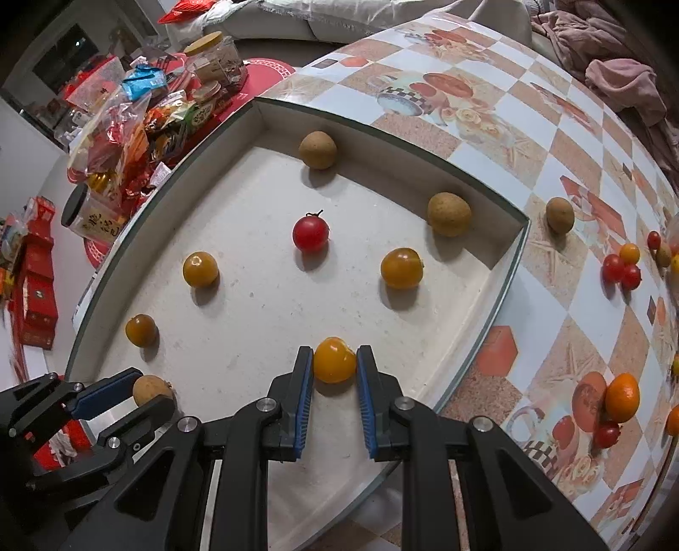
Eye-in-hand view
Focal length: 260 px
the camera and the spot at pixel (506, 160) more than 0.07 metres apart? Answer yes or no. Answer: Yes.
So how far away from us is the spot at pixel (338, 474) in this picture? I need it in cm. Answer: About 11.6 centimetres.
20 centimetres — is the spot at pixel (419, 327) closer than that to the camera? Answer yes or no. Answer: Yes.
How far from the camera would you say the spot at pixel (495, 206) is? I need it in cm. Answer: Estimated at 11.6 centimetres.
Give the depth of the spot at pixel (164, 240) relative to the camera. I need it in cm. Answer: Approximately 17.0 centimetres.
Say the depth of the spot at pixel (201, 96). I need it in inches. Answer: Roughly 16.8 inches.
